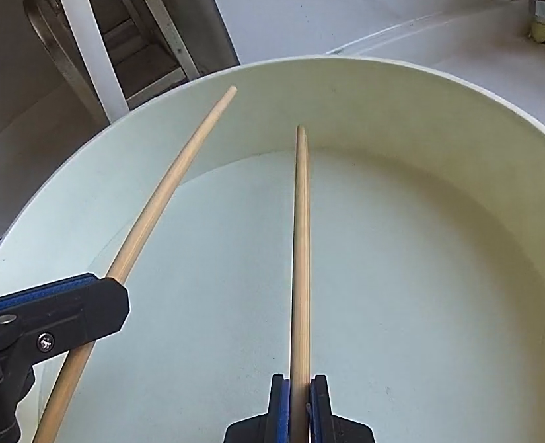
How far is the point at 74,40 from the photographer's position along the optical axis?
7.47 inches

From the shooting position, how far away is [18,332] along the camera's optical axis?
0.286ft

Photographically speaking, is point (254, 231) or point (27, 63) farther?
point (27, 63)

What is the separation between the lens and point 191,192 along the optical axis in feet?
0.779

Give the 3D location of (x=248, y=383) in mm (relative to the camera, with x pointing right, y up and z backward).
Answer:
(-11, -66, -158)

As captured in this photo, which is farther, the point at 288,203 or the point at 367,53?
the point at 367,53

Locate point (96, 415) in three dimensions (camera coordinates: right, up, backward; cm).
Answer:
(-8.7, -9.0, -16.7)

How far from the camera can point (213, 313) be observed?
0.184m

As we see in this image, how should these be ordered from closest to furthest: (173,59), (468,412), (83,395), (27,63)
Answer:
(468,412) → (83,395) → (173,59) → (27,63)

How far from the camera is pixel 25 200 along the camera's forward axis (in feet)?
1.187

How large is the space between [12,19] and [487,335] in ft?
1.652

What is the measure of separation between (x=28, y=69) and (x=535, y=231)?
19.57 inches

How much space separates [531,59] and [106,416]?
405mm

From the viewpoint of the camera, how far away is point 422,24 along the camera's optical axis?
0.277 metres

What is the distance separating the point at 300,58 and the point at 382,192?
80 mm

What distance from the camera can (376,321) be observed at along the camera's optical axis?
0.160m

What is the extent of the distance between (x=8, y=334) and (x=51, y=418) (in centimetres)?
4.5

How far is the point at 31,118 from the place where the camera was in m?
0.421

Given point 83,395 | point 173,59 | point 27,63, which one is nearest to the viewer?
point 83,395

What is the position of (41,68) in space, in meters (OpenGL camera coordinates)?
(-0.267, 0.190, -0.396)

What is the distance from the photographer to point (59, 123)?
1.440 feet

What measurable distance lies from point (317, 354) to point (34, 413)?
0.157 meters

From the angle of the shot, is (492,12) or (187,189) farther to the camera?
(492,12)
